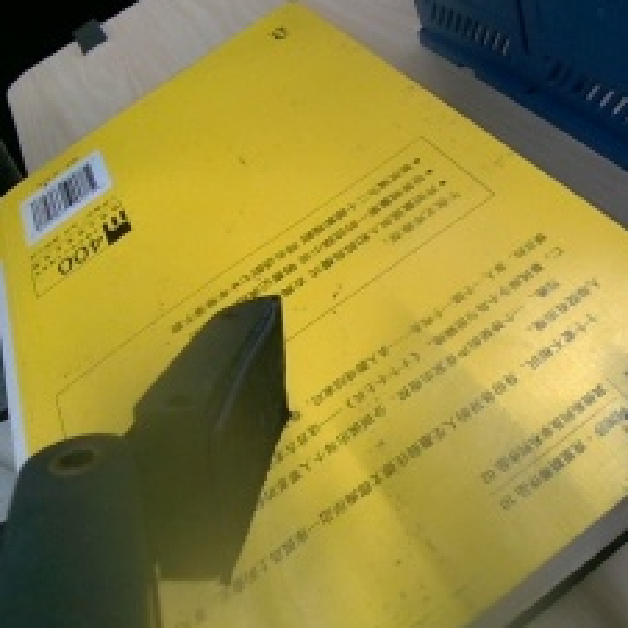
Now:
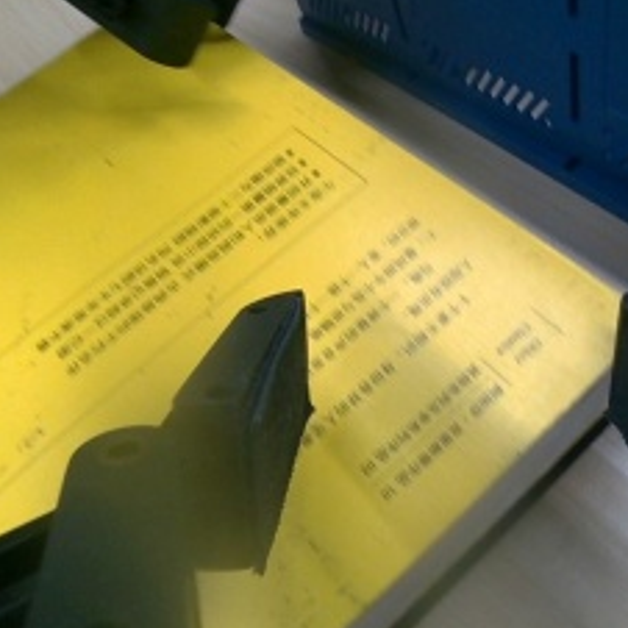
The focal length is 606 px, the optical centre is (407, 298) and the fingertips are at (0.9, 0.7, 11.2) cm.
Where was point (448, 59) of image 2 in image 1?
[571, 75]
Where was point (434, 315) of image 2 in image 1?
[559, 331]
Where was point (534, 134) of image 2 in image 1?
out of view
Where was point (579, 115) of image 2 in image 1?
out of view
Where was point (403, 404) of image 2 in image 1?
[525, 415]
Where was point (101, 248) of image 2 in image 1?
[232, 241]
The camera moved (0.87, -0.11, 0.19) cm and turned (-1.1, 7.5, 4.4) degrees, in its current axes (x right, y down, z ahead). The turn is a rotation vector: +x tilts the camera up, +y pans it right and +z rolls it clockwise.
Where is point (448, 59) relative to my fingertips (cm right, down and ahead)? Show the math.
Same point in image 1: (571, 75)
Lens distortion: small
With the camera's turn undone = (571, 75) rotated by (1.1, -7.5, -4.4) degrees = (472, 59)
Shift in x = 472 − 448 = 24 px
Pixels from centre = 472 − 407 = 65 px
Depth = (focal length × move right − pixels from centre × move ahead) ÷ shift = (606 × 0.87 − 65 × 0.19) ÷ 24 = (527.22 − 12.35) ÷ 24 = 514.87 ÷ 24 = 21.5 cm
Right of the camera = (x − centre x) × depth ÷ focal length = (448 − 407) × 21.5 ÷ 606 = 1.5 cm
Down from the camera = (y − centre y) × depth ÷ focal length = (59 − 298) × 21.5 ÷ 606 = -8.5 cm
From the fingertips = (right, down, depth) − fingertips = (1.5, -8.5, 21.5) − (0.9, 0.7, 11.2) = (0.6, -9.2, 10.3) cm
Between the fingers? no
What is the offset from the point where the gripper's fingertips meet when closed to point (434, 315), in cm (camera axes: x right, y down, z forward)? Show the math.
Same point in image 1: (559, 331)
Lens distortion: small
With the camera's turn undone = (559, 331) rotated by (1.1, -7.5, -4.4) degrees = (478, 310)
Shift in x = 478 − 434 = 44 px
Pixels from centre = 478 − 407 = 71 px
Depth = (focal length × move right − pixels from centre × move ahead) ÷ shift = (606 × 0.87 − 71 × 0.19) ÷ 44 = (527.22 − 13.49) ÷ 44 = 513.73 ÷ 44 = 11.7 cm
Right of the camera = (x − centre x) × depth ÷ focal length = (434 − 407) × 11.7 ÷ 606 = 0.5 cm
Down from the camera = (y − centre y) × depth ÷ focal length = (315 − 298) × 11.7 ÷ 606 = 0.3 cm
From the fingertips = (right, down, depth) − fingertips = (0.5, 0.3, 11.7) − (0.9, 0.7, 11.2) = (-0.4, -0.4, 0.5) cm
Between the fingers? maybe
